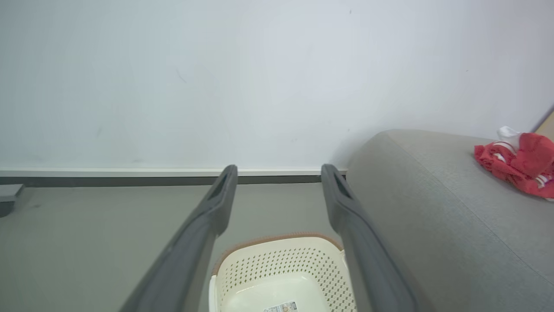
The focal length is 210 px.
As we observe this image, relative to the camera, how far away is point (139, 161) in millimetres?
588

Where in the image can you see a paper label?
[281,308]

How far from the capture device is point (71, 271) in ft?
1.365

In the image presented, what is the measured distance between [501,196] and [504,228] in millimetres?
86

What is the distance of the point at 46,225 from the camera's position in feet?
1.550

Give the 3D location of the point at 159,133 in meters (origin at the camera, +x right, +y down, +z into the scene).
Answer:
(-0.311, -0.047, 0.558)

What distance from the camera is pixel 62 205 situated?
52.2cm

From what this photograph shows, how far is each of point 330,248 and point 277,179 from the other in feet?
1.139

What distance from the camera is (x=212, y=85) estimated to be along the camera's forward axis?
0.525 m

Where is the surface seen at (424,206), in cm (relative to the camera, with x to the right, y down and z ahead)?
(33.6, 12.7, 46.8)

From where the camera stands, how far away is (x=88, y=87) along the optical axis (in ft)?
1.478

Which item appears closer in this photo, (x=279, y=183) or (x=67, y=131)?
(x=67, y=131)

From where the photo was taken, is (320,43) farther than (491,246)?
Yes

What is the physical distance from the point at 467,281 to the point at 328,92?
531mm

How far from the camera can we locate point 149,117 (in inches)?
20.69

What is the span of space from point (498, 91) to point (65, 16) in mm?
1411

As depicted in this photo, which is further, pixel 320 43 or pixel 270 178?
pixel 270 178

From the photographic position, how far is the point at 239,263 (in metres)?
0.426
